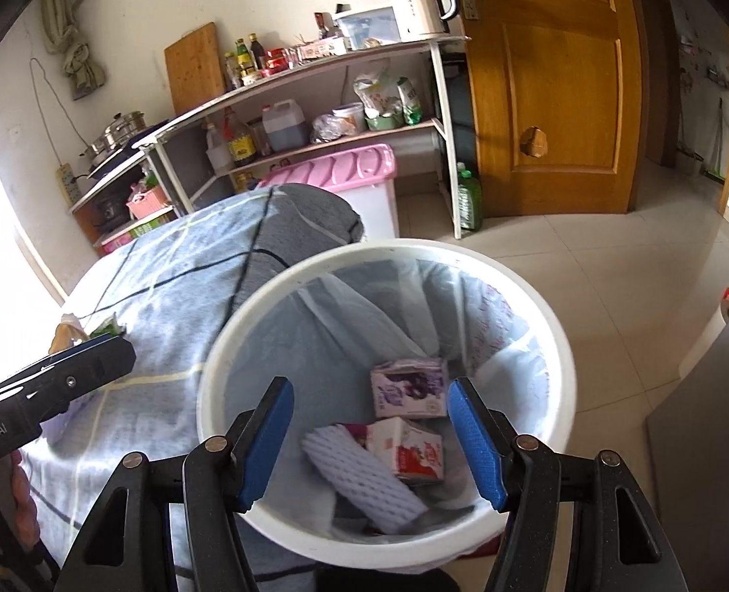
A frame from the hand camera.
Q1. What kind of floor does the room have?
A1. Pale, shiny tiles

Q2. I'd like to know which is nearer the camera: point (425,317) or point (397,154).
A2. point (425,317)

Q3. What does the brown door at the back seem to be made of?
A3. Wood

Q4. Estimate how far from the lens the purple carton at (409,388) is.
A4. 0.280m

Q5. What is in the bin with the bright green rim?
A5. The bin's rim is white, not green, and it holds small cartons and a piece of foam netting.

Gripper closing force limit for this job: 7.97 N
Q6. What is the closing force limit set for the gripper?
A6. 7.97 N

Q7. So how far away from us is the white bin at (564,366) in this picture?
A7. 0.146m

Q8. Distance of the red strawberry carton at (413,452) from the lens?
A8. 0.223m

